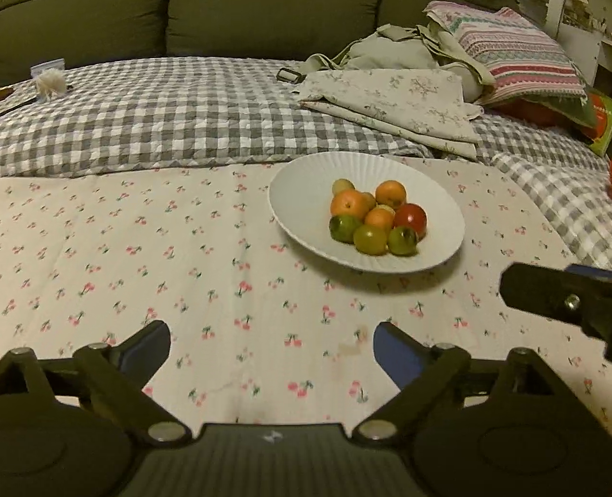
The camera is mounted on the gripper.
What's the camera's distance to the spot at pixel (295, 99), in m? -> The depth is 0.545 m.
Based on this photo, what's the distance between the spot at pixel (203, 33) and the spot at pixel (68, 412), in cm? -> approx 98.4 cm
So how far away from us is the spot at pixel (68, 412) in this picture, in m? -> Around 0.056 m.
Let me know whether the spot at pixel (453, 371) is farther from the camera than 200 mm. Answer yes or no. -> No.
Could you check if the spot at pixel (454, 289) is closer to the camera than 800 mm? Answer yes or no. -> Yes.
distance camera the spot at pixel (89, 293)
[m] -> Roughly 0.291 m.
